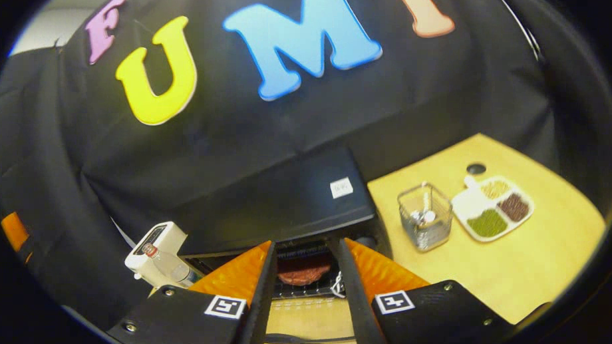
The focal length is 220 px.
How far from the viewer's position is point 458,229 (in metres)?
0.321

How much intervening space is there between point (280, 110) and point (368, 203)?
14.09 inches

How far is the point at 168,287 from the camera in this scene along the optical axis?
0.221 feet

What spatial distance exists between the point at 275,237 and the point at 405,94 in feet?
1.597

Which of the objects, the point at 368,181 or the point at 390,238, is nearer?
the point at 390,238

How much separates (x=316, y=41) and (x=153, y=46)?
0.463m

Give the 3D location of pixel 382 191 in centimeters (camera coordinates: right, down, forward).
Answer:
(20.2, 6.1, 54.1)

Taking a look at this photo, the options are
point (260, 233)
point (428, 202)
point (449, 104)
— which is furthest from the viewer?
point (449, 104)

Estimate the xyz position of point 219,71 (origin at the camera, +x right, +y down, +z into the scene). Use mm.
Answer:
(-215, -278, 442)

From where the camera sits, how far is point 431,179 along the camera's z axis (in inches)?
19.06

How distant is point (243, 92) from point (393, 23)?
44.5cm

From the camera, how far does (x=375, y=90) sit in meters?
0.477

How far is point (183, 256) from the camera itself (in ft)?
0.917

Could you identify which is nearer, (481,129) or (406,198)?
(406,198)

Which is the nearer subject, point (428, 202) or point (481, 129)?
point (428, 202)

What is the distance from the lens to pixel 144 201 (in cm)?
59.2

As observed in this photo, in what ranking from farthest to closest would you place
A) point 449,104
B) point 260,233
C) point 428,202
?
point 449,104, point 428,202, point 260,233

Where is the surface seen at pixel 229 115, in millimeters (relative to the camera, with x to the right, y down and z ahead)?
(-194, -160, 497)

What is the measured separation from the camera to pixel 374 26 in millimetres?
396

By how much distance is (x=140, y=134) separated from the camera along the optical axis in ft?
1.634

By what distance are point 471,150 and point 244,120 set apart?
0.654 metres

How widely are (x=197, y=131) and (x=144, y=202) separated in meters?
0.387

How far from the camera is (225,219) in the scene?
0.352m
